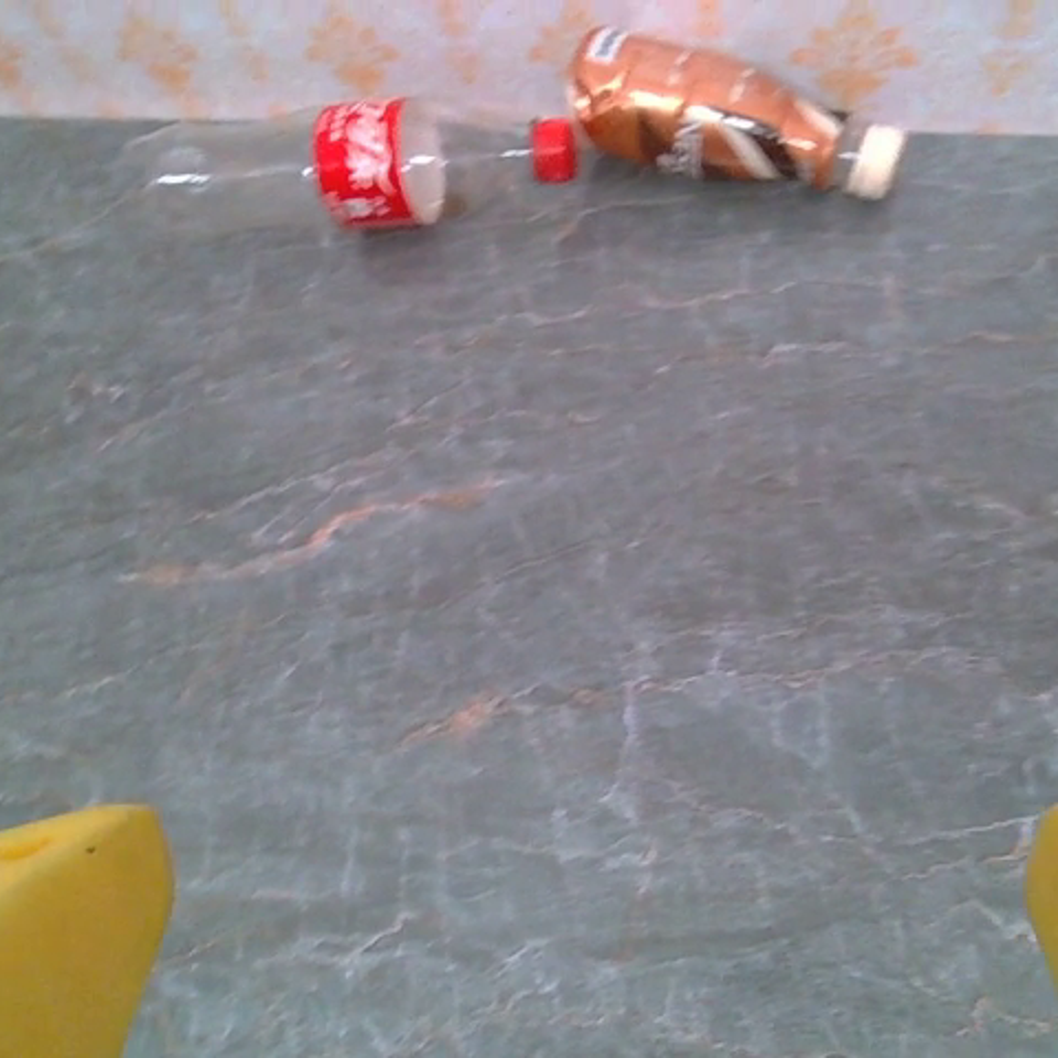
* **the crushed brown bottle located at x=719, y=113 depth:** 40.6 cm
* **the red label located at x=355, y=166 width estimate:** 6.5 cm
* **the red label located at x=355, y=166 depth value:** 42.4 cm
